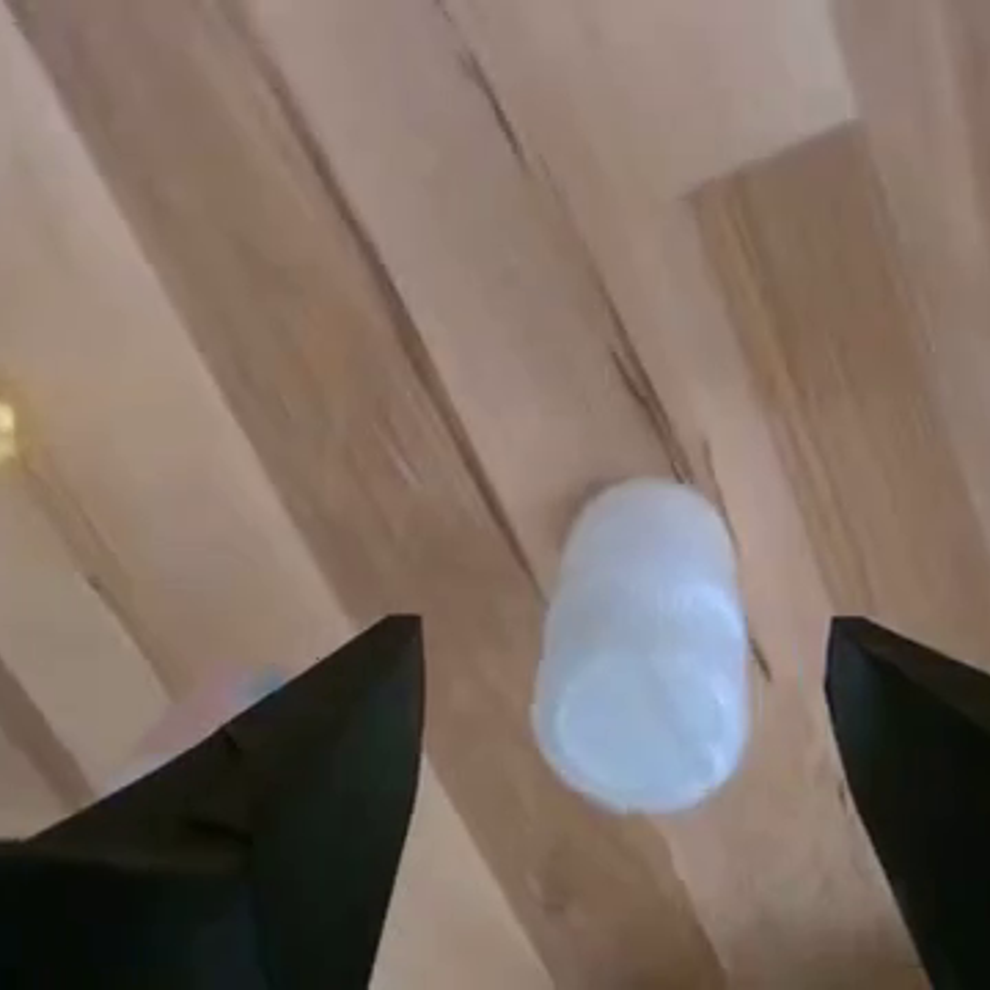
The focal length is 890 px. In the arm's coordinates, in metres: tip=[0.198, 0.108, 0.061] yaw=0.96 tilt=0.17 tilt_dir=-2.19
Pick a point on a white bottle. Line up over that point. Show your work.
White bottle: pixel (639, 699)
Going straight down, the gripper lands at: (669, 465)
Offset right in the image ≈ 0.000 m
Offset up in the image ≈ -0.015 m
Image right, in the arm's axes = (cos(yaw), sin(yaw)) = (cos(0.96), sin(0.96)) = (0.574, 0.819)
Image up, in the arm's axes = (-sin(yaw), cos(yaw)) = (-0.819, 0.574)
Move = offset right × image right + offset up × image up = 0.000 × (0.574, 0.819) + (-0.015) × (-0.819, 0.574) = (0.012, -0.009) m
Target = tip + move = (0.198, 0.108) + (0.012, -0.009) = (0.210, 0.099) m
Length of the move = √(0.012² + (-0.009)²) = 0.015 m
Already lined up (within 0.02 m)? 0.015 < 0.02, so yes
